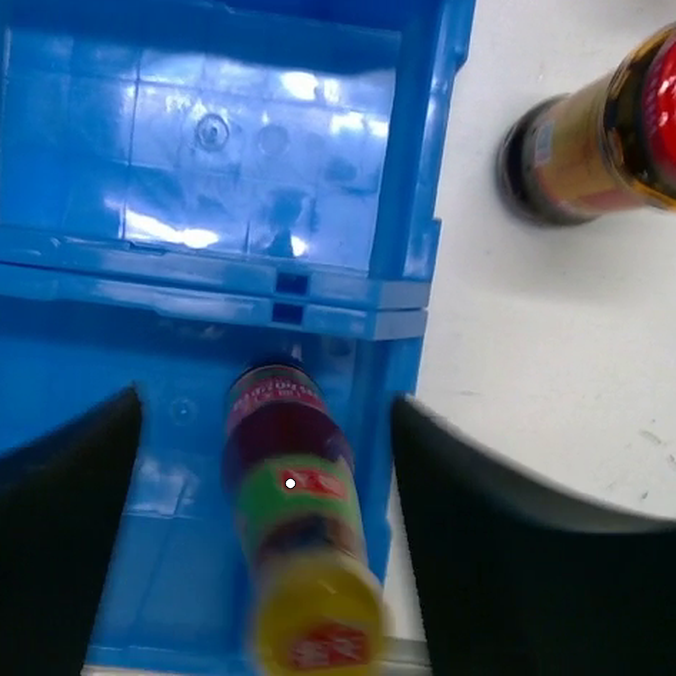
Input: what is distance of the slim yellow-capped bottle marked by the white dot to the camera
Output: 15.9 centimeters
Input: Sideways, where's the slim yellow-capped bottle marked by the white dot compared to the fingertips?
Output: Right: 0.7 centimeters
